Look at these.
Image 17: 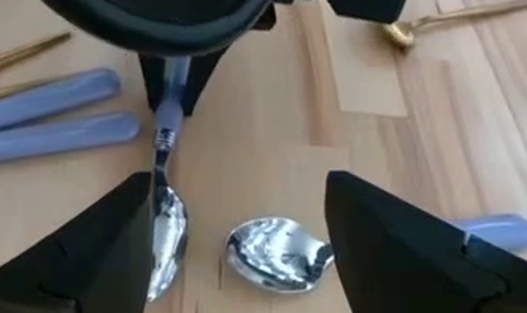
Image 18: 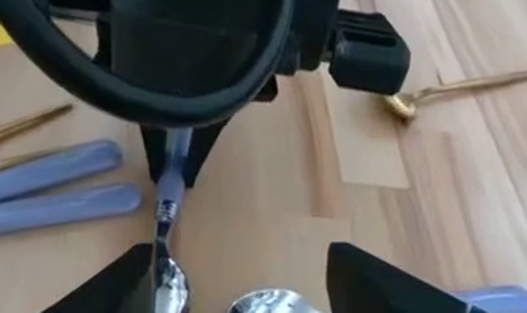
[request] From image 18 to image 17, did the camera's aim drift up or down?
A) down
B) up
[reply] A
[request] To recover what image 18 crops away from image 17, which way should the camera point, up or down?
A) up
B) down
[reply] B
